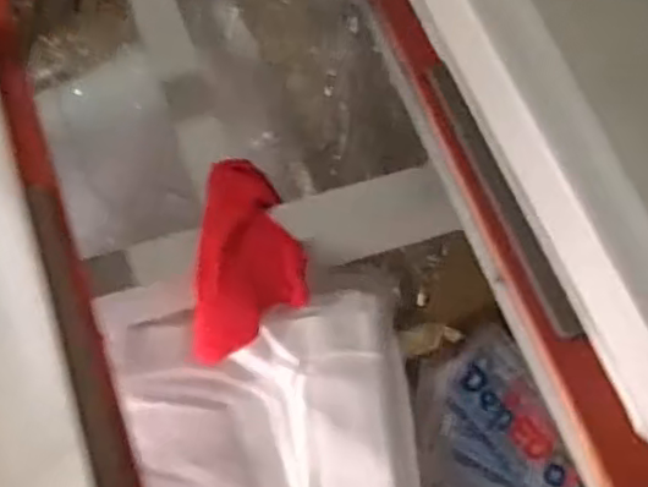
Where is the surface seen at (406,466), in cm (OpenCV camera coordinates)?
(7.1, 19.8, 70.1)

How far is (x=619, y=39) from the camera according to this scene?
540 mm

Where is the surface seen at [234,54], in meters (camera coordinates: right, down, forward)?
(-0.111, -0.223, 0.968)

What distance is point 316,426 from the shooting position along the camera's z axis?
692 millimetres

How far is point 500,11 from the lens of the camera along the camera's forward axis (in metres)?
0.50

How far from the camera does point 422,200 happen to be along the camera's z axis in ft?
2.37

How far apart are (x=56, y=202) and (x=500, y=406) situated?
55.2 centimetres

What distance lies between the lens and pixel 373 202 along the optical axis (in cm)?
73.3

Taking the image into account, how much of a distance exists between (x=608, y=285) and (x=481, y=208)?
0.512 feet

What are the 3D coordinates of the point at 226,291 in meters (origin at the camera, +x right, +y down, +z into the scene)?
(-0.079, 0.040, 0.632)

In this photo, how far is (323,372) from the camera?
702 millimetres

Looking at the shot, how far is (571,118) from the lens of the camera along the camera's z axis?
468 millimetres

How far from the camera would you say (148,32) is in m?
0.73

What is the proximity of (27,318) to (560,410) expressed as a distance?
0.35m

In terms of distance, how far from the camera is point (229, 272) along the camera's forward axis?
0.63m
